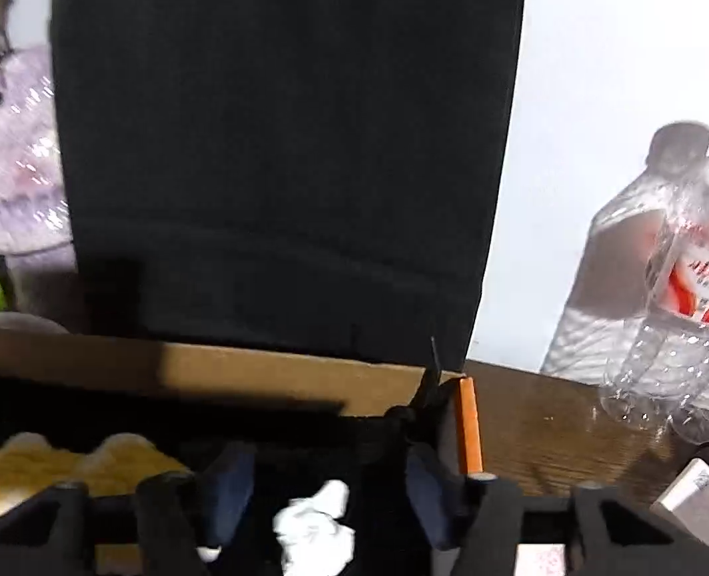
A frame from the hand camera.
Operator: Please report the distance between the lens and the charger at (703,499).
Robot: 22.9 cm
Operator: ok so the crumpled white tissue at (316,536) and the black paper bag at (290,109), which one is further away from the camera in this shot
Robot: The black paper bag
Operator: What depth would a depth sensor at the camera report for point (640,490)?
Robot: 27.3 cm
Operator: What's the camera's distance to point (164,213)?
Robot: 26.2 cm
